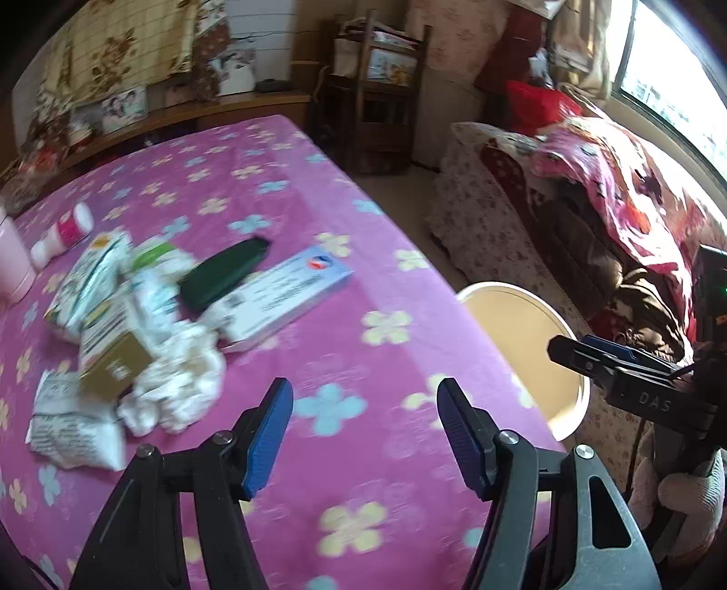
the spot at pixel (174, 399) distance from lens (mm)	137
farthest of the spot at pixel (258, 424) and the spot at pixel (403, 184)	spot at pixel (403, 184)
the spot at pixel (542, 189) distance to camera (mm)	536
farther one between the spot at pixel (379, 371) and the spot at pixel (409, 253)	spot at pixel (409, 253)
Distance (the spot at pixel (409, 253), the spot at pixel (258, 424)) (mm)	239
estimated 3D distance, the spot at pixel (195, 412) to the spot at pixel (174, 399) (mm)	16
